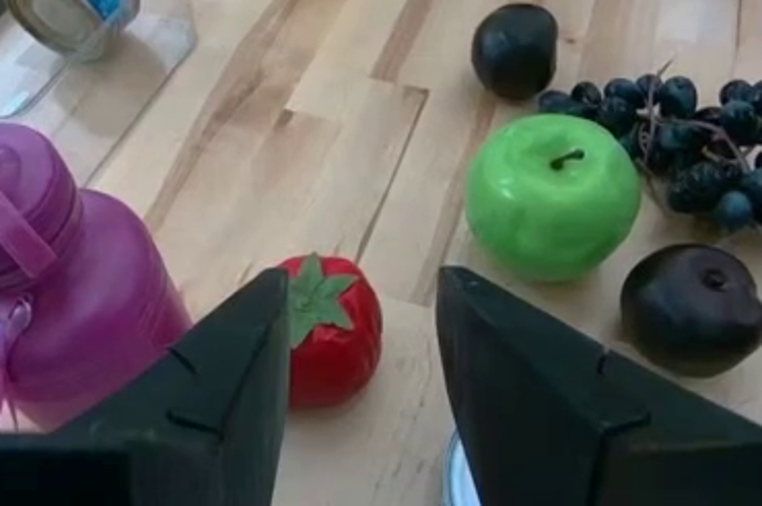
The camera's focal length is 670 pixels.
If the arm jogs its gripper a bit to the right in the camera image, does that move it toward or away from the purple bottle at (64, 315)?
away from
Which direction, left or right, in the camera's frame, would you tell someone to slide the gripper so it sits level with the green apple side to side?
right
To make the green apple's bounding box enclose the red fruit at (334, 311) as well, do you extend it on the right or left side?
left
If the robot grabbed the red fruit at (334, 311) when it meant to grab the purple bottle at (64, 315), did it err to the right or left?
right
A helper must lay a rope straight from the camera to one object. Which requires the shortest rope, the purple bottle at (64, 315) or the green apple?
the purple bottle
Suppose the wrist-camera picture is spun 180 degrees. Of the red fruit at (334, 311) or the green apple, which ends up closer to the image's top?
the red fruit
